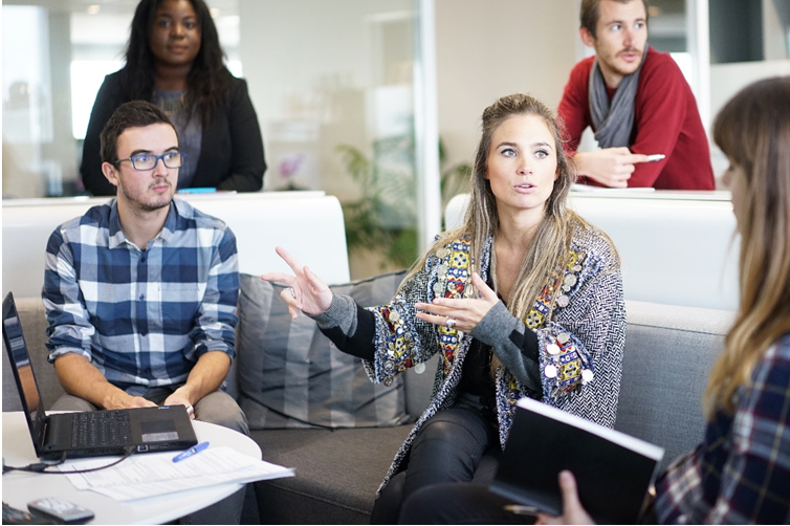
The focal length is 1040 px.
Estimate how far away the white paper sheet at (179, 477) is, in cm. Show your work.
Edges: (67, 476), (293, 470)
Actual size across the line of sight ≈ 35.3 cm
Apparent size = √((293 − 67)² + (476 − 470)²) = 226 px
Distance from the camera = focal length × actual size / apparent size = 1040 × 35.3 / 226 = 162.4 cm
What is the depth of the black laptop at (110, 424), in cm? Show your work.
Edges: (2, 315), (197, 443)
Actual size across the line of sight ≈ 40.6 cm
Apparent size = √((197 − 2)² + (443 − 315)²) = 233 px
Distance from the camera = focal length × actual size / apparent size = 1040 × 40.6 / 233 = 181.2 cm
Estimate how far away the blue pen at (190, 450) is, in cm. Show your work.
Edges: (172, 461), (209, 442)
Actual size across the line of sight ≈ 7.1 cm
Apparent size = √((209 − 172)² + (461 − 442)²) = 42 px
Distance from the camera = focal length × actual size / apparent size = 1040 × 7.1 / 42 = 175.8 cm
